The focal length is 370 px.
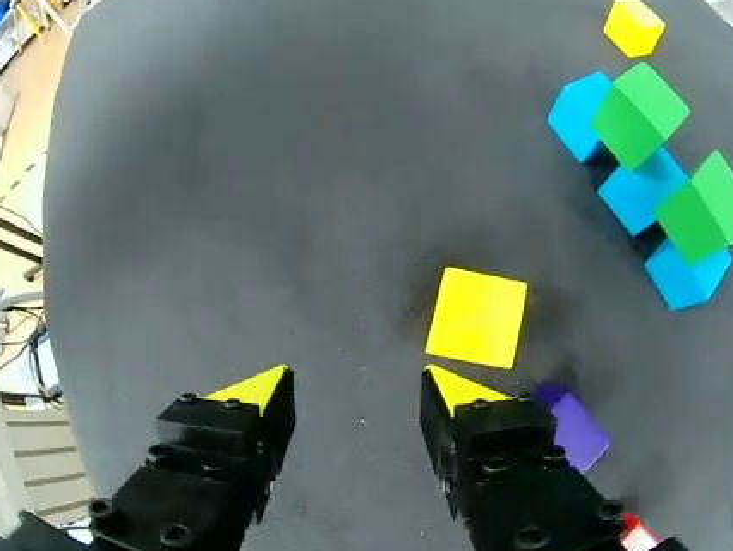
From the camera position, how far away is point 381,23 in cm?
18.9

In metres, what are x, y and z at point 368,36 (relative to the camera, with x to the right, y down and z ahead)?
(0.001, -0.145, 0.187)

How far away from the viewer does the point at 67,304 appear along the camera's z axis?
0.176 meters

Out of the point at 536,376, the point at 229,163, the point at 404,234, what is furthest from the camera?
the point at 229,163

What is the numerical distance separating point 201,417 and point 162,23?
13.16 inches

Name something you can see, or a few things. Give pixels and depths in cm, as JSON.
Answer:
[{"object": "green cubes", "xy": [639, 112], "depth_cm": 9.4}]

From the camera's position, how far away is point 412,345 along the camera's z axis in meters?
0.146

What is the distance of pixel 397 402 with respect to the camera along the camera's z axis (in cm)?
14.2

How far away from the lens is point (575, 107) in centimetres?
13.3

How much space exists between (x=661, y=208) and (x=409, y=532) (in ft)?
0.554

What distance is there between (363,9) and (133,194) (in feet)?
0.629

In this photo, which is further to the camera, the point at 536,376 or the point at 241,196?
the point at 241,196

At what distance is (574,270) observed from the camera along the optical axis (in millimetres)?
142

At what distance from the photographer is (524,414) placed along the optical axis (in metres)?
0.076

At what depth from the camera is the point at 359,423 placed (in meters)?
0.142

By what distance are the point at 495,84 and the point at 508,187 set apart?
6.4cm

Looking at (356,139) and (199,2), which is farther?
(199,2)

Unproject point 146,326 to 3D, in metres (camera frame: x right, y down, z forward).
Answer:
(-0.114, 0.030, 0.164)
